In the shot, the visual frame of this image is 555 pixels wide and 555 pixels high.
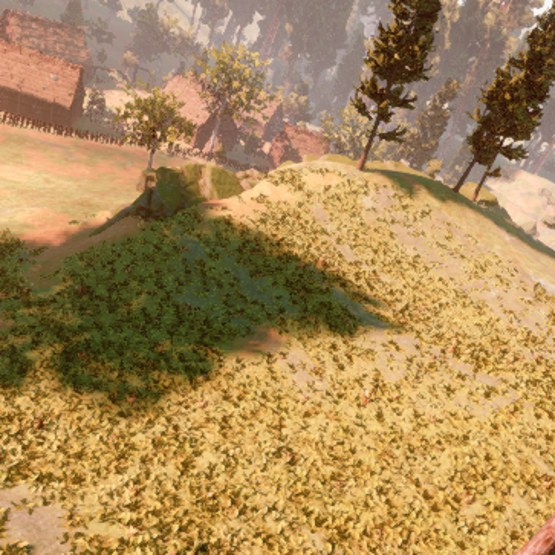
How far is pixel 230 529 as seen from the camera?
14132 mm

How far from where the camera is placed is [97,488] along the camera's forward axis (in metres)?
15.2

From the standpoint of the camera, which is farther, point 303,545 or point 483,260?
point 483,260

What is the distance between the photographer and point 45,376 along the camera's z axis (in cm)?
2036

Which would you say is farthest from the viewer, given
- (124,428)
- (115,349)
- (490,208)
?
(490,208)

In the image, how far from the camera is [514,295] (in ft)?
106

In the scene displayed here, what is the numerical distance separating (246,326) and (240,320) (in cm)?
56

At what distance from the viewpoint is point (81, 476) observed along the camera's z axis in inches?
616

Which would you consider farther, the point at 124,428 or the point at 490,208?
the point at 490,208

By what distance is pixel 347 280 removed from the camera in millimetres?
29969

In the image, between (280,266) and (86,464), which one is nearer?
(86,464)

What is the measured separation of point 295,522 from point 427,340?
43.2ft

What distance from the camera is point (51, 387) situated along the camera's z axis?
20.0 meters

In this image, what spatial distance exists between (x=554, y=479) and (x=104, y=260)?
24.2 meters

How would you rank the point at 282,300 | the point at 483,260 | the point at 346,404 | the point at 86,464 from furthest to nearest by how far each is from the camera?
the point at 483,260 > the point at 282,300 > the point at 346,404 > the point at 86,464

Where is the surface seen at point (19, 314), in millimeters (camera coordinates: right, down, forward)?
(-12202, 1871, 24245)

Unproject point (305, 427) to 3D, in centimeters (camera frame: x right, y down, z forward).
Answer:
(111, 583, 1843)

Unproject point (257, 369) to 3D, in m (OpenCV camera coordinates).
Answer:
(-0.83, 4.17, 21.73)

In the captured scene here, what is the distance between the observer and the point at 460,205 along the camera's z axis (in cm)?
4016

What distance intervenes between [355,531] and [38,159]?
54.5m

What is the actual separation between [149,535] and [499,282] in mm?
28547

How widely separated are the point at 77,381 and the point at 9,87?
6255cm

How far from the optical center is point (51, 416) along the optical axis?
60.4 feet
